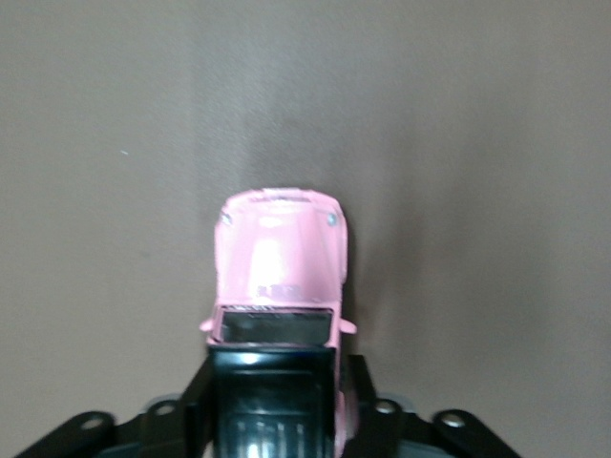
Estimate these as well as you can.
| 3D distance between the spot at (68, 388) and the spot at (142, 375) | 3.9 centimeters |
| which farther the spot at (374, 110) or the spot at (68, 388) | the spot at (68, 388) |
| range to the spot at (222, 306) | 13.3 centimeters |
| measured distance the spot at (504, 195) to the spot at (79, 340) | 20.5 centimeters |
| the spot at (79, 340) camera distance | 17.6 centimeters |
